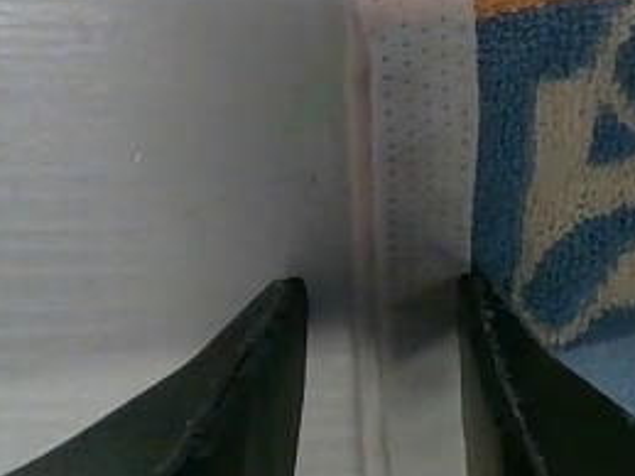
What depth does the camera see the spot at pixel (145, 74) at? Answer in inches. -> 5.1 inches
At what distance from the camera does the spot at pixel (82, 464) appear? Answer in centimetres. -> 8.5 centimetres
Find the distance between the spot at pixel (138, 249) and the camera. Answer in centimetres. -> 14.5 centimetres
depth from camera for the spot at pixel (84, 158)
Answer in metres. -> 0.136 metres
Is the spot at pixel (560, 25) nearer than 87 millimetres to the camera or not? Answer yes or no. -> no
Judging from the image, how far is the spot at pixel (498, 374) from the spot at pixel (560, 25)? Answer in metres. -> 0.047 metres
